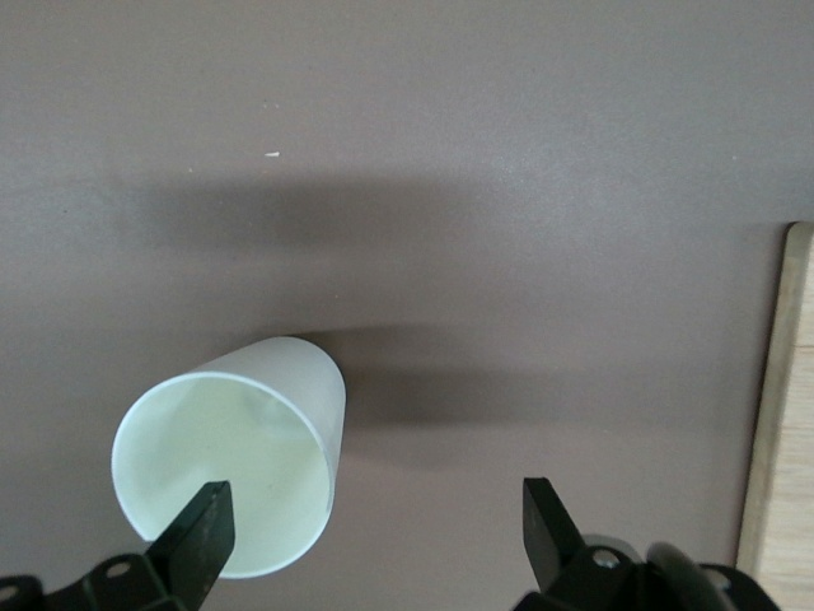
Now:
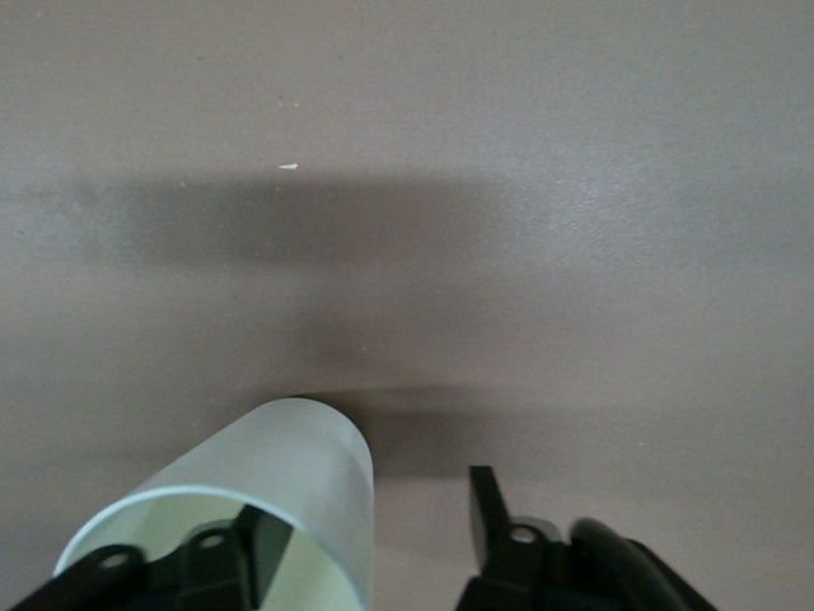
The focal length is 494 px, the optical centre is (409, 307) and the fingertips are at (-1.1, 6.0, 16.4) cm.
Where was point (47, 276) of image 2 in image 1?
[86, 246]
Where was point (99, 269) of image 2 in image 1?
[126, 239]
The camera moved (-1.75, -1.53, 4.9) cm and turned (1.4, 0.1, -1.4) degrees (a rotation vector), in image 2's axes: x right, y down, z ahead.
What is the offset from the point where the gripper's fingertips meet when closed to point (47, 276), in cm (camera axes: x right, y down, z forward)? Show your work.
Match in image 1: (86, 246)
Lens distortion: small
Corrected for the turn = (86, 246) rotated by (-1.4, -0.1, 1.4) degrees = (87, 250)
Parallax in x = 87 - 47 = 40 px
Pixels from centre = 87 - 409 = -322 px
Depth = (focal length × move right - pixels from centre × move ahead) / parallax = (494 × (-1.75) - (-322) × 4.9) / 40 = (-864.5 - (-1577.8)) / 40 = 713.3 / 40 = 17.8 cm
Right of the camera ≈ -13.2 cm
Down from the camera ≈ -1.1 cm
From the fingertips = (right, down, depth) - fingertips = (-13.2, -1.1, 17.8) - (-1.1, 6.0, 16.4) = (-12.1, -7.1, 1.4) cm
Would the fingertips close on that exact spot? no
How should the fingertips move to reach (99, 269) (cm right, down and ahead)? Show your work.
Match in image 1: (126, 239)
Lens distortion: small
Corrected for the turn = (126, 239) rotated by (-1.4, -0.1, 1.4) degrees = (127, 244)
Parallax in x = 127 - 99 = 28 px
Pixels from centre = 127 - 409 = -282 px
Depth = (focal length × move right - pixels from centre × move ahead) / parallax = (494 × (-1.75) - (-282) × 4.9) / 28 = (-864.5 - (-1381.8)) / 28 = 517.3 / 28 = 18.5 cm
Right of the camera ≈ -11.8 cm
Down from the camera ≈ -1.4 cm
From the fingertips = (right, down, depth) - fingertips = (-11.8, -1.4, 18.5) - (-1.1, 6.0, 16.4) = (-10.7, -7.4, 2.1) cm
Would the fingertips close on that exact spot? no
